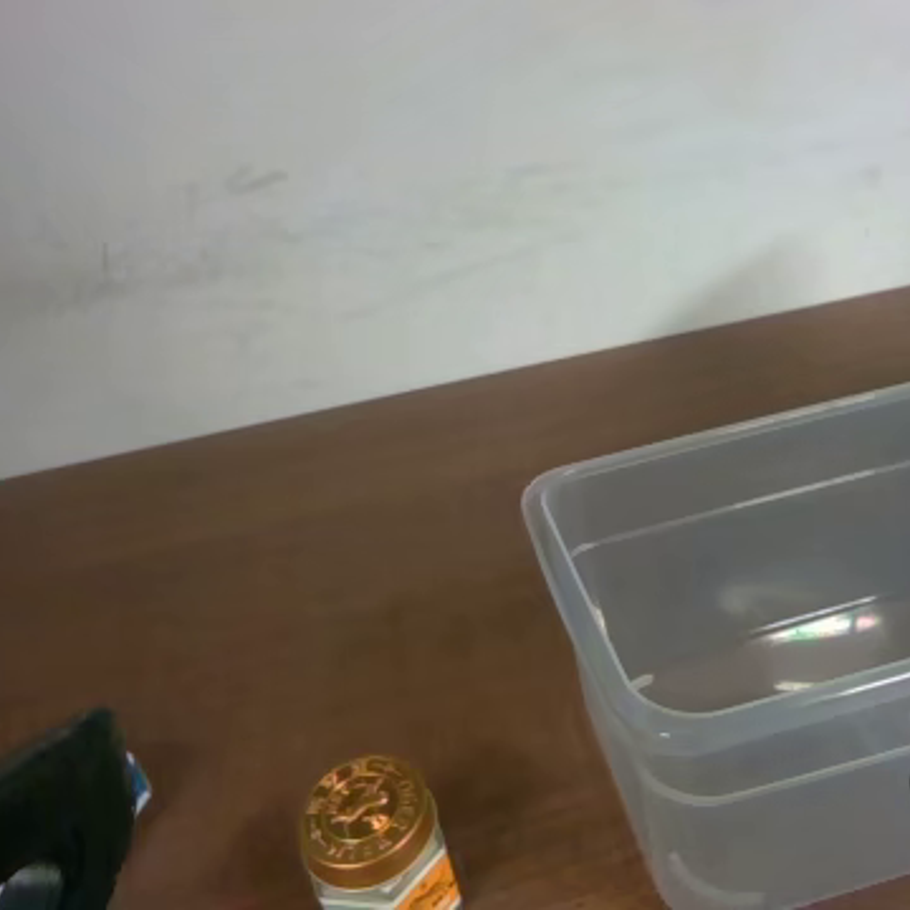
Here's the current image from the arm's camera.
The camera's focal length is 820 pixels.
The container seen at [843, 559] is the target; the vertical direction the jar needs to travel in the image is up.
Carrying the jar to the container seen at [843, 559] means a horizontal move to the right in the frame.
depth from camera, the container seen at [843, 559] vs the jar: farther
